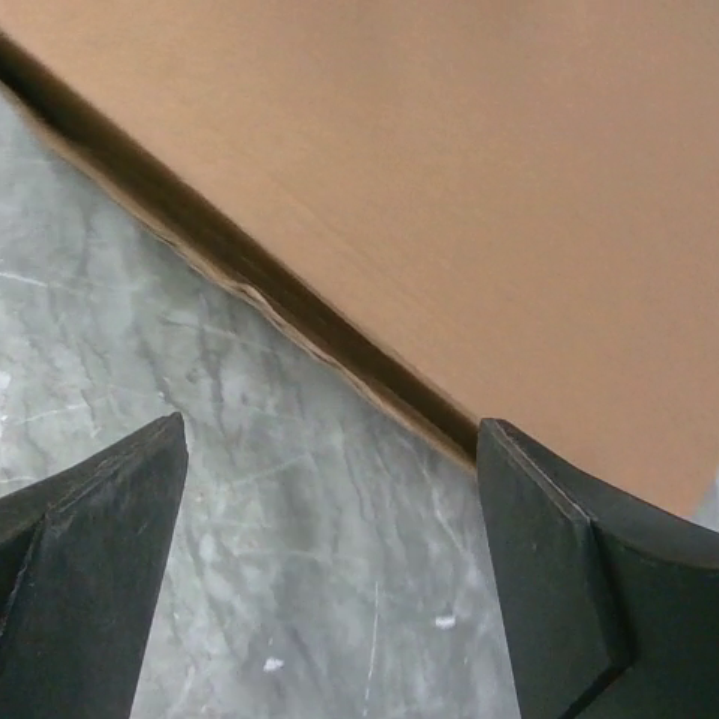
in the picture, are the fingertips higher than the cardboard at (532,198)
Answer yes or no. no
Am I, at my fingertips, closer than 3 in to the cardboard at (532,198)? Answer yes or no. no
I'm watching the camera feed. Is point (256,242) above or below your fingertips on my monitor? above
